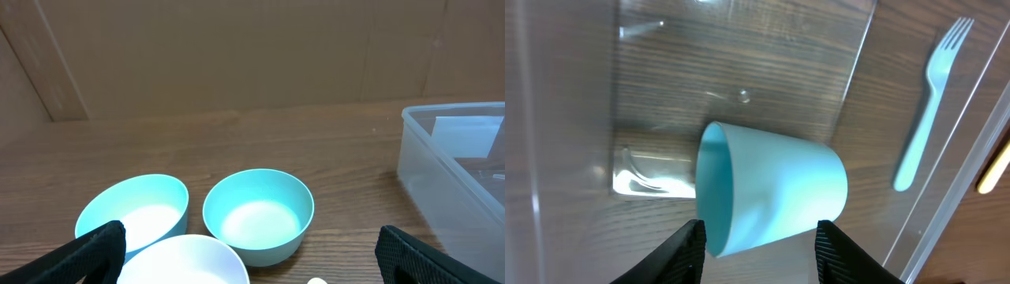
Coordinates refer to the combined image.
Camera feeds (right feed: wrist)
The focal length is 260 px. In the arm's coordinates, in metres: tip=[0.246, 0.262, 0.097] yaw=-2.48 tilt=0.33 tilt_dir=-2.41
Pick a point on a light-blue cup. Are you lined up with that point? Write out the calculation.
Light-blue cup: at (773, 189)
Where the gripper would land: (713, 143)
Gap right in the image ≈ 0.022 m
Gap up in the image ≈ -0.006 m
Image right, in the arm's axes = (cos(yaw), sin(yaw)) = (cos(-2.48), sin(-2.48)) = (-0.789, -0.614)
Image up, in the arm's axes = (-sin(yaw), cos(yaw)) = (0.614, -0.789)
Move = gap right · image right + gap up · image up = 0.022 · (-0.789, -0.614) + (-0.006) · (0.614, -0.789) = (-0.021, -0.009) m
New position = tip + move = (0.246, 0.262) + (-0.021, -0.009) = (0.225, 0.253) m
Length of the move = √((-0.021)² + (-0.009)²) = 0.023 m
Lined up (within 0.02 m)? 0.023 ≥ 0.02, so no
